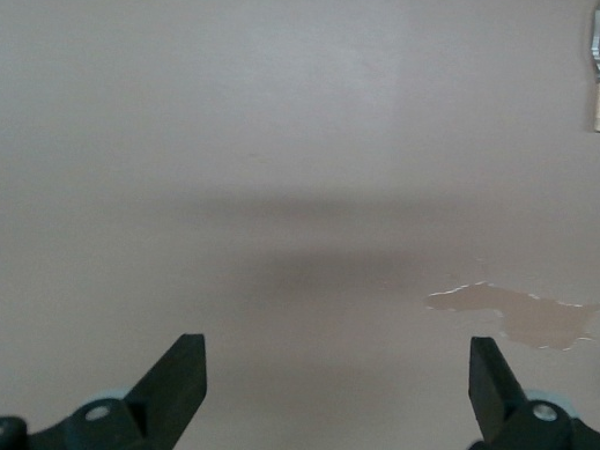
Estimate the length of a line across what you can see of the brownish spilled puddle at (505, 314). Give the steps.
True size ≈ 22.0 cm
Endpoints: (425, 300), (585, 328)
Size in pixels = √((585 − 425)² + (328 − 300)²) = 162 px
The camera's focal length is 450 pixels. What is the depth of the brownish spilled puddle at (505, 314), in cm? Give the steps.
Depth = focal length × true size / size in pixels = 450 × 22.0 / 162 = 61.1 cm
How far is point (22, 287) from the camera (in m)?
0.523
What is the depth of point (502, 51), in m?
0.534
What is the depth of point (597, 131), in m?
0.556
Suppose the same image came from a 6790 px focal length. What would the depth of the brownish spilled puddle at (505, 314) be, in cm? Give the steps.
Depth = focal length × true size / size in pixels = 6790 × 22.0 / 162 = 922.1 cm
